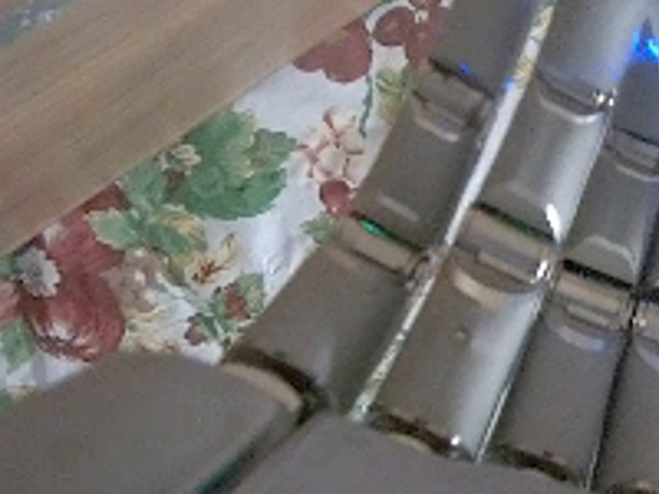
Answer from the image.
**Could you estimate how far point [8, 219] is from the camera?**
Roughly 53.6 centimeters.

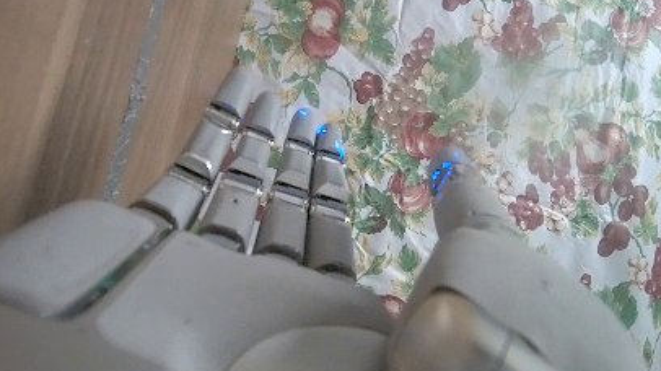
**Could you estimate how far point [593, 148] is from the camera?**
Roughly 55.1 centimeters.

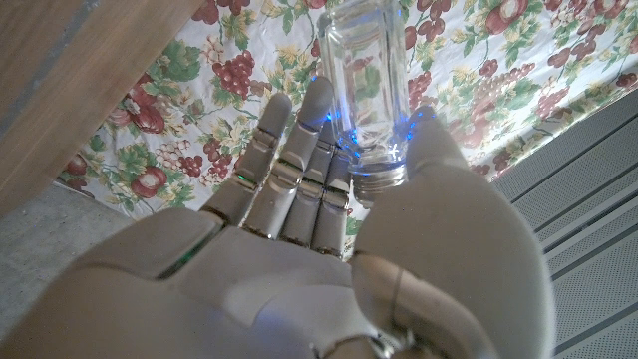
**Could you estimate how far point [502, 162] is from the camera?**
Roughly 67.5 centimeters.

